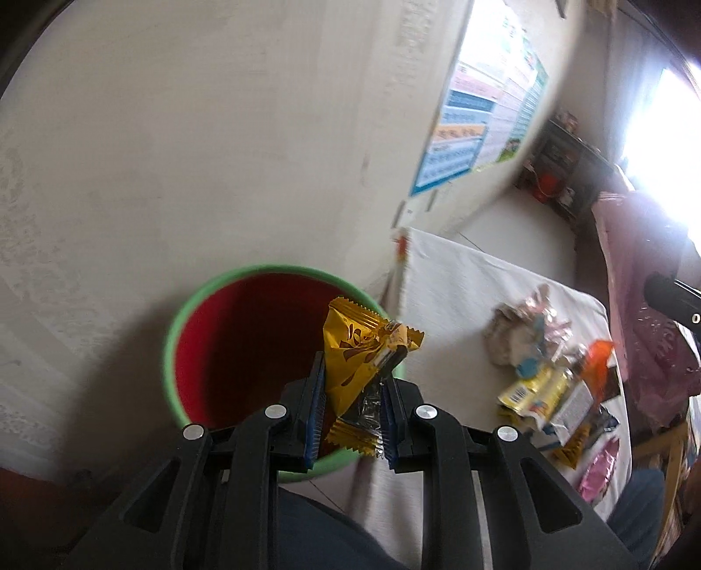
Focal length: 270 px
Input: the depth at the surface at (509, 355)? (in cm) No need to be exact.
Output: It's about 28 cm away.
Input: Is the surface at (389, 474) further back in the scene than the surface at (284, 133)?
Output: No
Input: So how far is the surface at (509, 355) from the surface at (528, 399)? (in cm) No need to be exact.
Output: It comes to 6 cm.
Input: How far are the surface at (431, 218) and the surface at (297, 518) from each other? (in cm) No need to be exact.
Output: About 88 cm, straight-line.
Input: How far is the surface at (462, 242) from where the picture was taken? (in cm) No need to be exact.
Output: About 119 cm.
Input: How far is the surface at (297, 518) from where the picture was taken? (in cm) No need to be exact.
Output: Estimated at 16 cm.
